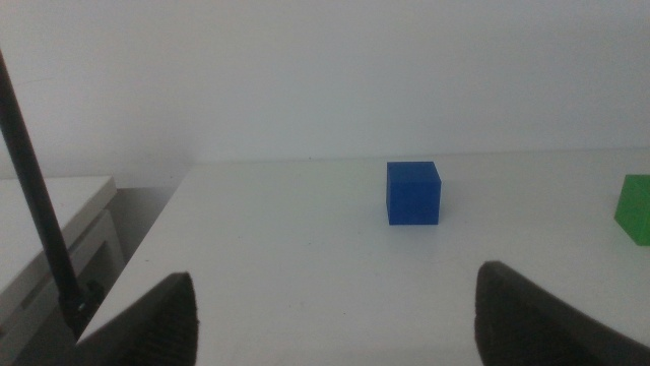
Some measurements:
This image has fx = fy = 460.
Query: To get my fingers lined up with the thin black rod at (38, 193), which way and how far do I move sideways? I need it in millimetres.
Result: Left: 277 mm.
Query: How far forward of the tool tip is the thin black rod at (38, 193), along the tool axis? I need it in millimetres.
Result: About 309 mm.
Query: Quick one: fingertip distance to the blue cube at (413, 191)? I need it in millimetres.
Result: About 356 mm.
